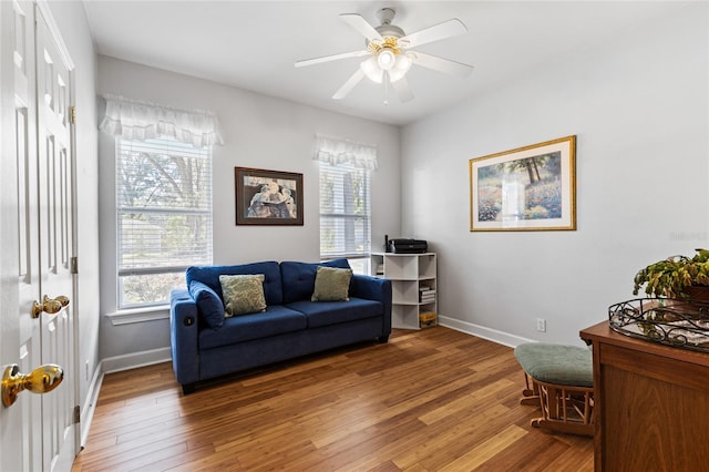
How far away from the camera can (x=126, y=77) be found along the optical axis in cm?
296

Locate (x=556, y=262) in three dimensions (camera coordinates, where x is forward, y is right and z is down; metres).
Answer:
(3.07, 1.86, 0.24)

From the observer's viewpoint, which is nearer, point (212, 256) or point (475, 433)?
point (475, 433)

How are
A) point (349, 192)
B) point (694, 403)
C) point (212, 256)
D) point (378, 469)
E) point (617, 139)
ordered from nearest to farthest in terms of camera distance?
point (694, 403)
point (378, 469)
point (617, 139)
point (212, 256)
point (349, 192)

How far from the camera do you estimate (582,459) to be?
1754 millimetres

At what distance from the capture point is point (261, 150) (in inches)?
144

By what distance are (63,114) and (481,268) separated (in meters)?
3.68

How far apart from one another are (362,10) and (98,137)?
2399 mm

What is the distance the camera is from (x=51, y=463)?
4.31ft

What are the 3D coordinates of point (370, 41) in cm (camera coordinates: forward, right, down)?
(221, 11, -129)

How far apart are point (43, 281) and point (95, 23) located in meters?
2.22

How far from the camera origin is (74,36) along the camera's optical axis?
1938 millimetres

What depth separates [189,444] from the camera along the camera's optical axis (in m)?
1.90

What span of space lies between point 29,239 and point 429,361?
2880mm

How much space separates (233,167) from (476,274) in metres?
2.91

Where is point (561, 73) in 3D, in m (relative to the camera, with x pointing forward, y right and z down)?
(2.99, 1.85, -1.45)

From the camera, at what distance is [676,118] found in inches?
93.1

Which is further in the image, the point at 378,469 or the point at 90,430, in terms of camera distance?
the point at 90,430

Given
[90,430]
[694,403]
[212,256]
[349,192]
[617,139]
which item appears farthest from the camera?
[349,192]

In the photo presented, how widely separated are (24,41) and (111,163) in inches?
81.6

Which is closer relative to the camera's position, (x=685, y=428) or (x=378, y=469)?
(x=685, y=428)

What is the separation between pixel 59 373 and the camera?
2.22ft

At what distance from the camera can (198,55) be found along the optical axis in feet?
9.44
